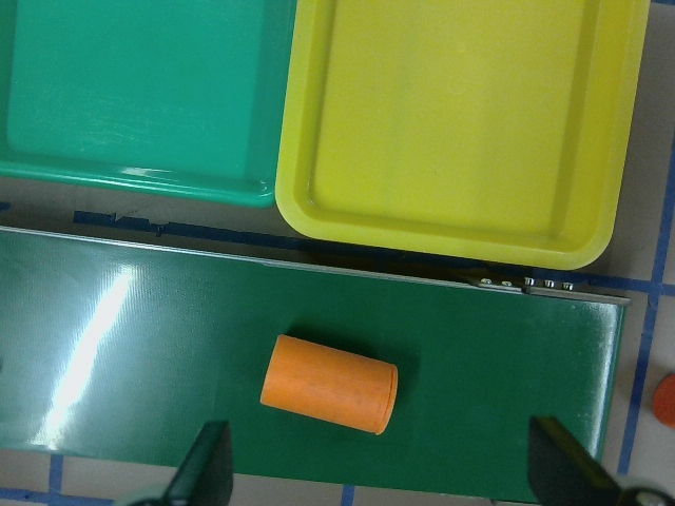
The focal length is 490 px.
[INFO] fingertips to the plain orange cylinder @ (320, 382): 157 millimetres
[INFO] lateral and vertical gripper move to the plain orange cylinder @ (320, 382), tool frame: left: 25 millimetres, down: 41 millimetres
